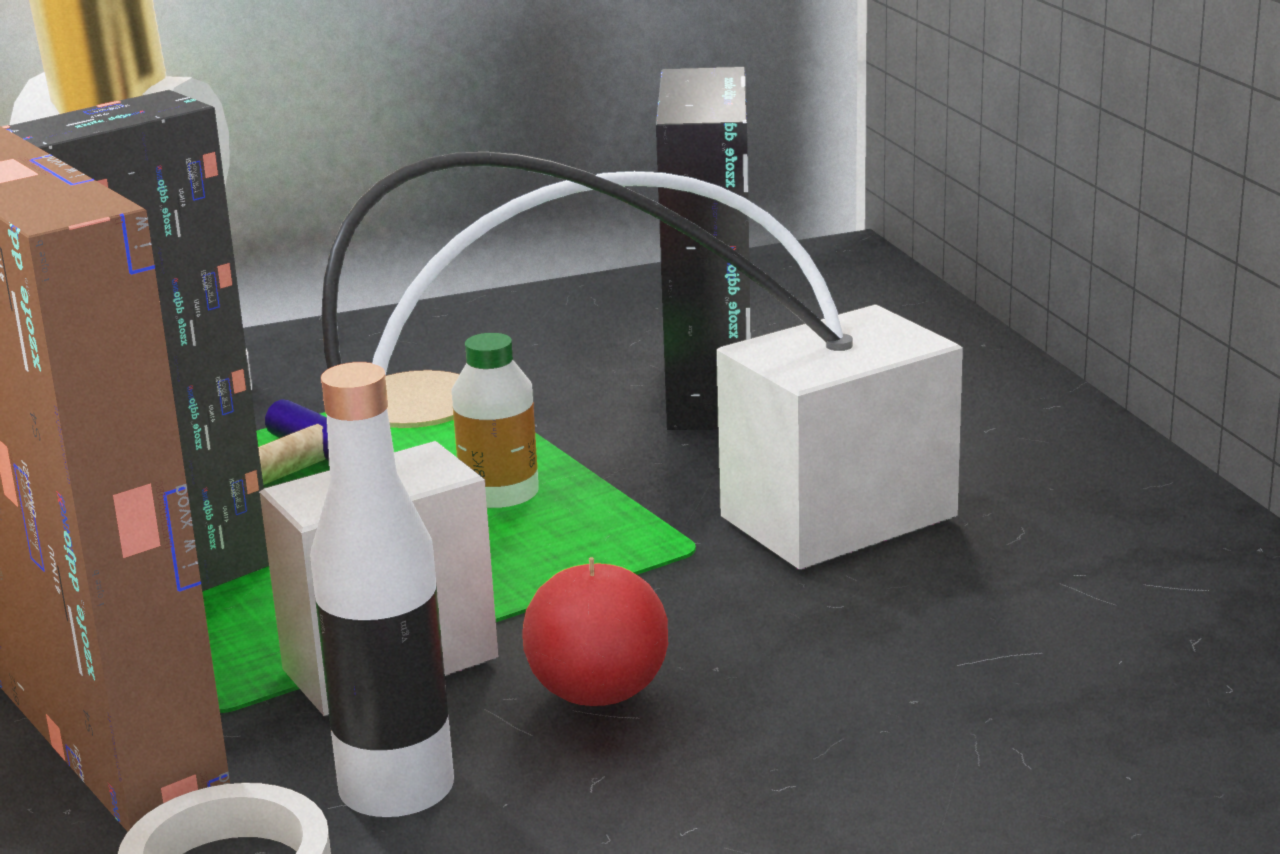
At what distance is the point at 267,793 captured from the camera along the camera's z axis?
1.020 metres

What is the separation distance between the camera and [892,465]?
125.9 centimetres

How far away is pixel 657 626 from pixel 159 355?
310mm

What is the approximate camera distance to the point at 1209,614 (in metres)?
1.189

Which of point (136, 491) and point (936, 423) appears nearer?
point (136, 491)

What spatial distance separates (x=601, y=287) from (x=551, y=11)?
23.6 centimetres

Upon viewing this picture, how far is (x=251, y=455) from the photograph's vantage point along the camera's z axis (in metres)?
1.247

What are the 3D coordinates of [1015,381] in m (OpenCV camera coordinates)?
(0.275, -0.033, 1.502)

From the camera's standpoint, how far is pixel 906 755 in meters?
1.071

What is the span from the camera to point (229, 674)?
1.166 m

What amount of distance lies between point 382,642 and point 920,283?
0.810m

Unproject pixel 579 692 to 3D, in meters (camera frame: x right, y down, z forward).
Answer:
(-0.032, 0.142, 1.097)

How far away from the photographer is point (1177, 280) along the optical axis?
1359 mm

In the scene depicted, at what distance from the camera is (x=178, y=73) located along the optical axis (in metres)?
1.635

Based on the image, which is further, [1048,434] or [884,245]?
[884,245]

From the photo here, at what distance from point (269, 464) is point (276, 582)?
252mm

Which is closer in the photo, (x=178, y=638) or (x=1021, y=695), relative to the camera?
(x=178, y=638)
